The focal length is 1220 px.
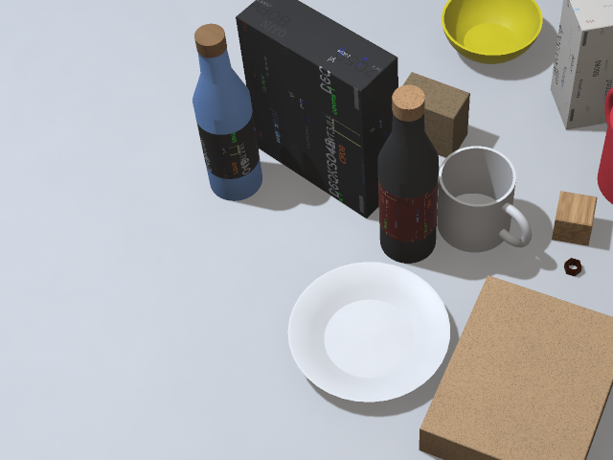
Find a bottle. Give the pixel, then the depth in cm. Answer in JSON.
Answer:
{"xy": [225, 120], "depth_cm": 124.8}

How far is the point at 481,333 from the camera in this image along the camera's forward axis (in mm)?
1188

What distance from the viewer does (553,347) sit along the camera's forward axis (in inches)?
46.20

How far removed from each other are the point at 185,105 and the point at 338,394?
437 mm

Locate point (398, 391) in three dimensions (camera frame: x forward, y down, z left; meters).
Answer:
(1.188, 0.157, -0.090)

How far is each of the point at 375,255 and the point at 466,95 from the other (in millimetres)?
203

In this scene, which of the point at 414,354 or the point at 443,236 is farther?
the point at 443,236

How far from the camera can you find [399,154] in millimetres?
1168

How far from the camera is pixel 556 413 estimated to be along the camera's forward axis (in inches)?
44.61

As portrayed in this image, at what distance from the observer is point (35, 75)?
1.491 meters

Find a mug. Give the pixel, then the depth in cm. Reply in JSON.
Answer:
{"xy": [478, 185], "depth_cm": 132.7}

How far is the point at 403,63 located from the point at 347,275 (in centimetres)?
32.0

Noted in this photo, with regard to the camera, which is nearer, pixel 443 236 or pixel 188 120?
pixel 443 236

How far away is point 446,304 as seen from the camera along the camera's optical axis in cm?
126.4

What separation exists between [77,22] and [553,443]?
0.807 m

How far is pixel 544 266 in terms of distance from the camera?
1283 millimetres

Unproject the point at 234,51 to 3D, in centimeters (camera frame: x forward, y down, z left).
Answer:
(149.3, -21.8, 8.8)

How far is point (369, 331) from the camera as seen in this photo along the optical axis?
1.247 metres

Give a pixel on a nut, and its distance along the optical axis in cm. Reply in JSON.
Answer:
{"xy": [575, 264], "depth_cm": 127.9}

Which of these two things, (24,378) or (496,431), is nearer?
(496,431)
